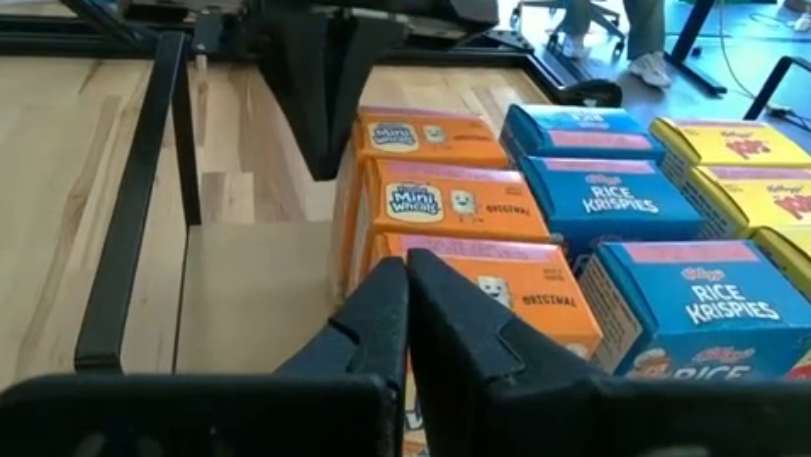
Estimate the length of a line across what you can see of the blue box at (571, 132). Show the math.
Physical size ≈ 7.4 cm
Opposite edges: (503, 132), (647, 132)
Size in pixels = 647 - 503 = 144 px
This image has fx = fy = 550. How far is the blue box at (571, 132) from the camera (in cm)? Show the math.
Depth = focal length · physical size / size in pixels = 550 · 7.4 / 144 = 28.3 cm
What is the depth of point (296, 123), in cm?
26.7
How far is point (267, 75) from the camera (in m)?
0.28
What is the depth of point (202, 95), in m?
0.60
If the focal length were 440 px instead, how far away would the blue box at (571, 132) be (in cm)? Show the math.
Depth = focal length · physical size / size in pixels = 440 · 7.4 / 144 = 22.6 cm
